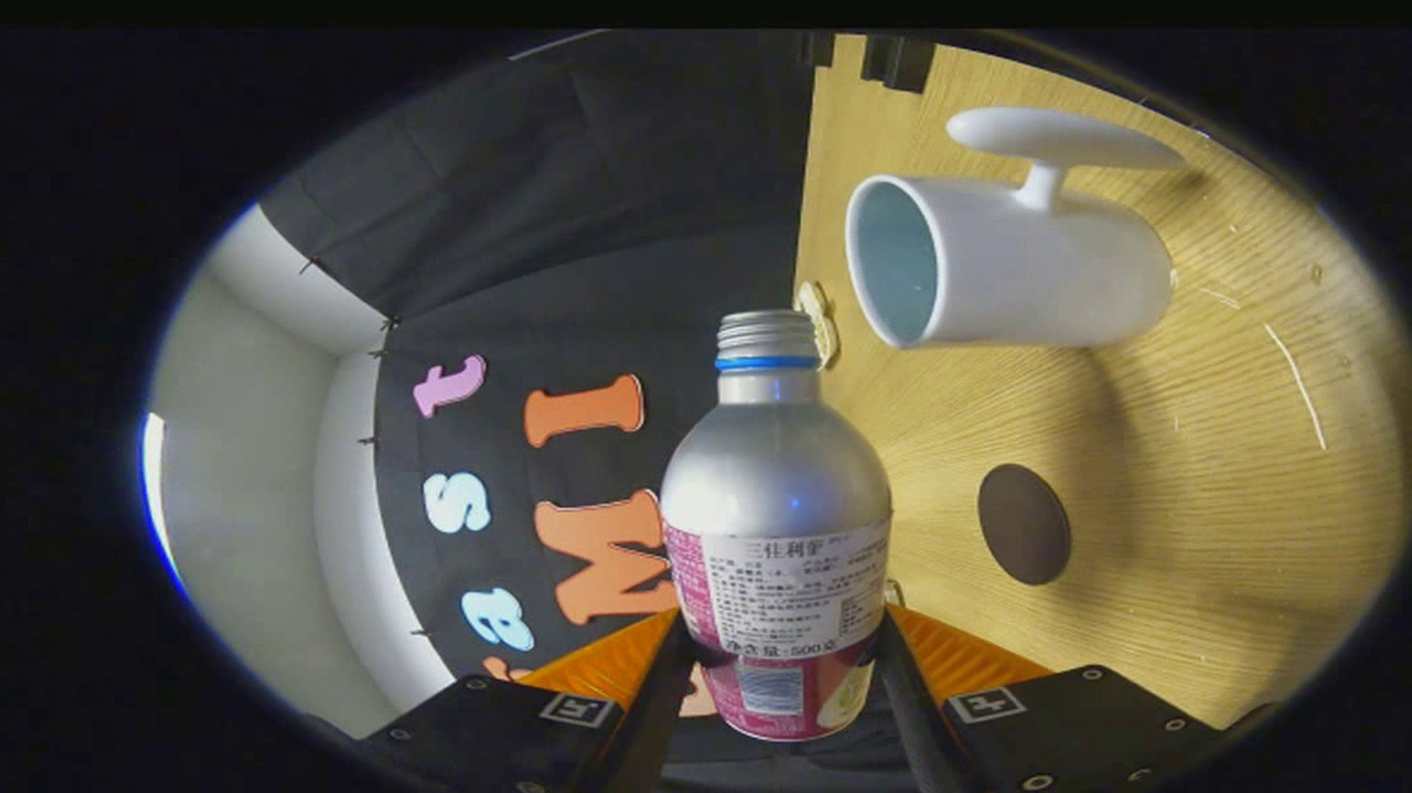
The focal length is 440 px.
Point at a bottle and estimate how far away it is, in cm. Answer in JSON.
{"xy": [773, 482], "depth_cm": 10.0}
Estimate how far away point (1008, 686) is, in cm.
7.3
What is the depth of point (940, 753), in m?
0.06
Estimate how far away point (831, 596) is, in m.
0.11
